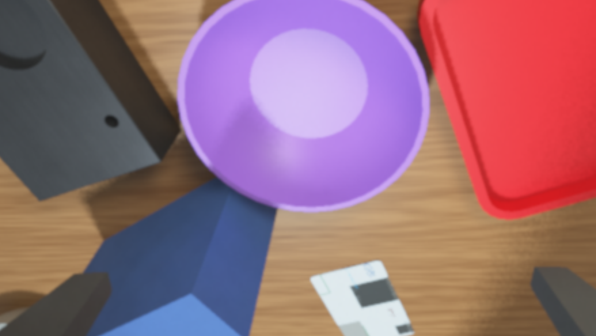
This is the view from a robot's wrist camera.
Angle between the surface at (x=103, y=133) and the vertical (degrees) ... 89
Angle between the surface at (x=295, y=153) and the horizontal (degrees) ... 41
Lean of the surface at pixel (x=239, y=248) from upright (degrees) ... 0
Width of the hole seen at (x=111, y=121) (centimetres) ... 0.7
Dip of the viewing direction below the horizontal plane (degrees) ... 55
